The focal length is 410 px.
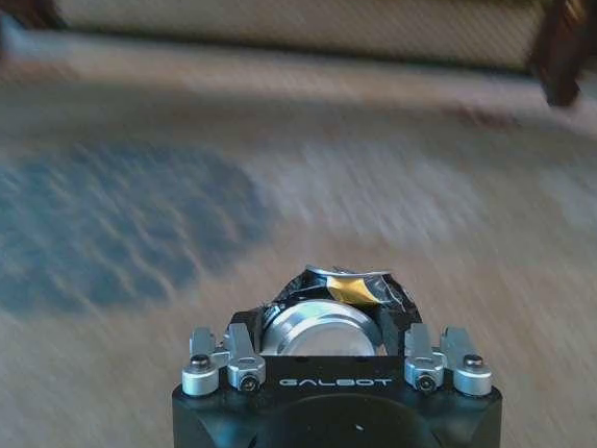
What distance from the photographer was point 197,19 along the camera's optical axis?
1430 millimetres

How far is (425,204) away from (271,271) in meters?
0.273

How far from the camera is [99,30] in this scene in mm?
1439

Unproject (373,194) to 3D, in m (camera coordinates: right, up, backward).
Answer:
(0.108, 0.043, -0.587)

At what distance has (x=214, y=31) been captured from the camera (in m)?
1.455

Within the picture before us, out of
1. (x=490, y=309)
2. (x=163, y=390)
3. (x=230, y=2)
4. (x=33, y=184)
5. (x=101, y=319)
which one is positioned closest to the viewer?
(x=163, y=390)

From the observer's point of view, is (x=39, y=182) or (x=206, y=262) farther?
(x=39, y=182)

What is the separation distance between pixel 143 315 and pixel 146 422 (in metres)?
0.102

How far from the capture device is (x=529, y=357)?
1.137ft

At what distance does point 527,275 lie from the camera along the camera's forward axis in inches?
17.68

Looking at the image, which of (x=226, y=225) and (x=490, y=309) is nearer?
(x=490, y=309)

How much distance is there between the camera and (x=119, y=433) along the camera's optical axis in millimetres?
259

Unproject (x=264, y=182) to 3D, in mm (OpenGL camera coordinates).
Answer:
(-49, 59, -585)

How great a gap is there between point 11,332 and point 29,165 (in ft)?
1.090

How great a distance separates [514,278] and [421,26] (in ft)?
4.286

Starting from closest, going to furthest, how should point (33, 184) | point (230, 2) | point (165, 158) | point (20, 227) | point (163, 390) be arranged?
point (163, 390)
point (20, 227)
point (33, 184)
point (165, 158)
point (230, 2)

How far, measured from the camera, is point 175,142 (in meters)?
0.682

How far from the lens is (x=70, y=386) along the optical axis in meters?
0.285

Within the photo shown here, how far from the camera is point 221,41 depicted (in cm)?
147.6

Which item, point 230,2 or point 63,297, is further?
point 230,2

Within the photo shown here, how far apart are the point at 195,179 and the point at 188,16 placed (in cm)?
111.3

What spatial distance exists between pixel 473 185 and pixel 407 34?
41.68 inches

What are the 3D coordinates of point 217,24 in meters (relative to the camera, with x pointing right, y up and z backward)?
(-0.288, 0.709, -1.442)
